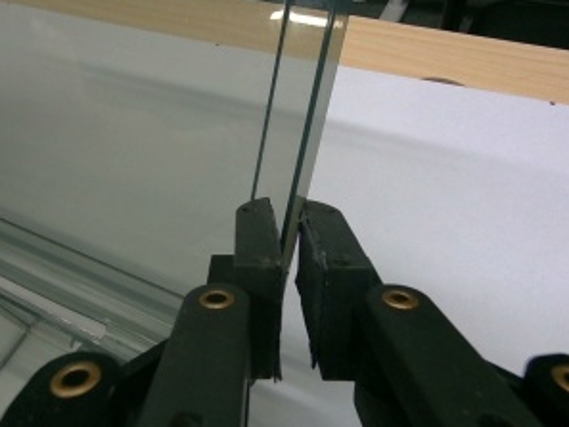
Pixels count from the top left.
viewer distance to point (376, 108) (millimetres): 235
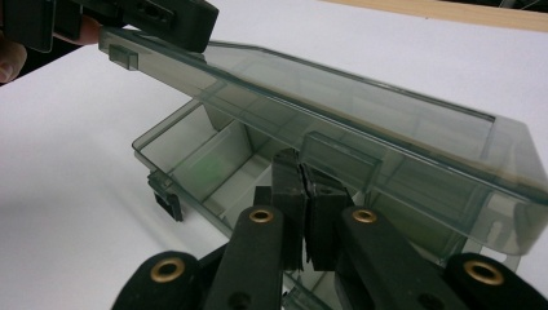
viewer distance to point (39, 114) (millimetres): 321
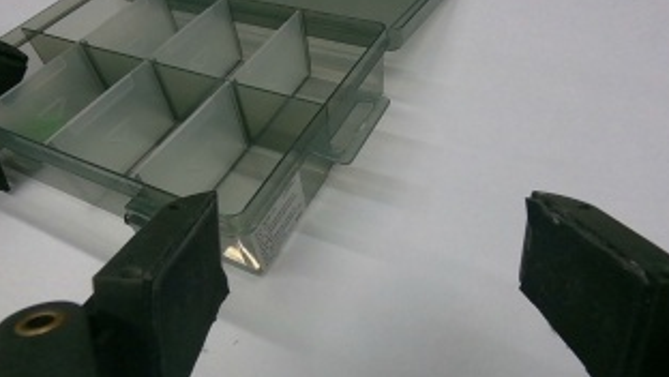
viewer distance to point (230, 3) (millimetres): 260
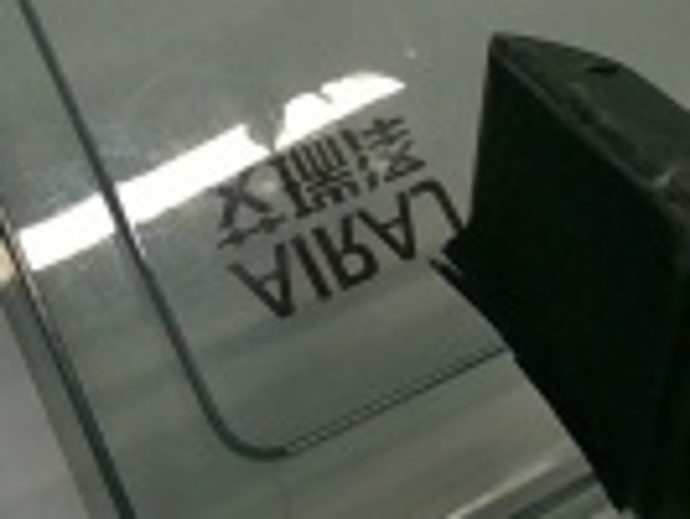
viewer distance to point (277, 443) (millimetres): 105
